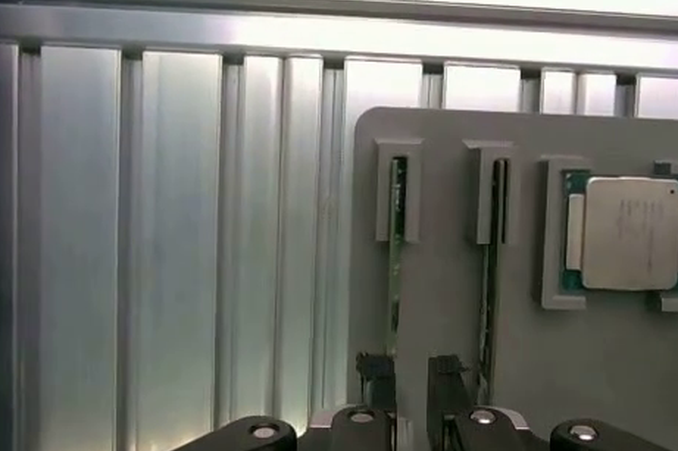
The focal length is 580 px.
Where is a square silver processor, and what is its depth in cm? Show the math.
Pixel: (631, 212)
Opposite edges: (631, 178), (631, 290)
Size in the image = 290 - 178 = 112 px
Real size ≈ 4.2 cm
Depth = focal length * real size / size in the image = 580 * 4.2 / 112 = 21.8 cm
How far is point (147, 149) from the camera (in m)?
0.231
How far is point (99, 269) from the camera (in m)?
0.232
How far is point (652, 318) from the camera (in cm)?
23.4
